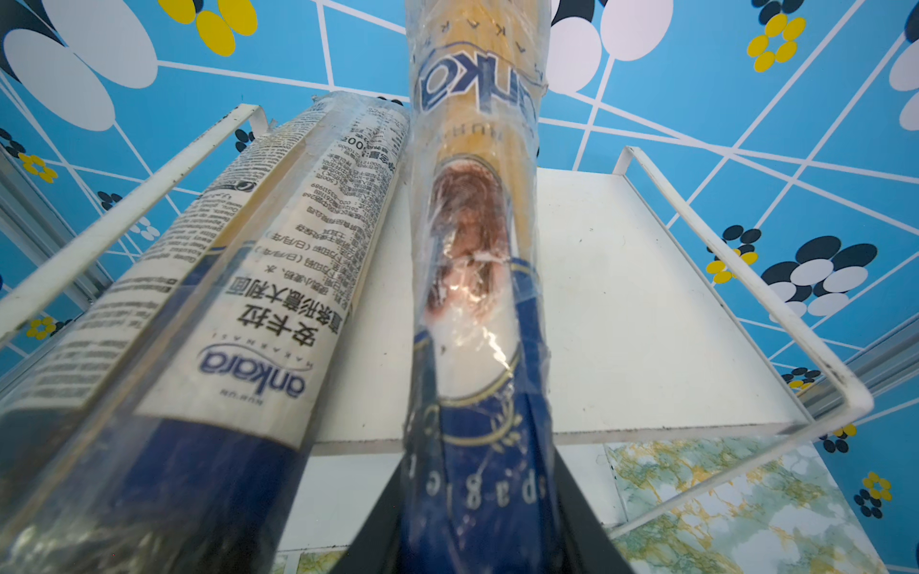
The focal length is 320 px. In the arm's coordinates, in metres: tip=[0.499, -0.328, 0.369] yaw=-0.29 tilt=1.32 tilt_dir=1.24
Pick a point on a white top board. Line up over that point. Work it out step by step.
White top board: at (658, 369)
Where the gripper would land: (467, 475)
Error right in the image ≈ 0.085 m
Error up in the image ≈ 0.042 m
Image right, in the arm's axes = (cos(yaw), sin(yaw)) = (cos(-0.29), sin(-0.29)) = (0.958, -0.286)
Image up, in the arm's axes = (-sin(yaw), cos(yaw)) = (0.286, 0.958)
Move = error right * image right + error up * image up = 0.085 * (0.958, -0.286) + 0.042 * (0.286, 0.958) = (0.093, 0.016) m
New position = tip + move = (0.499, -0.328) + (0.093, 0.016) = (0.592, -0.312) m
Distance to move = sqrt(0.093^2 + 0.016^2) = 0.094 m
Lined up before moving (within 0.02 m)? 0.094 >= 0.02, so no
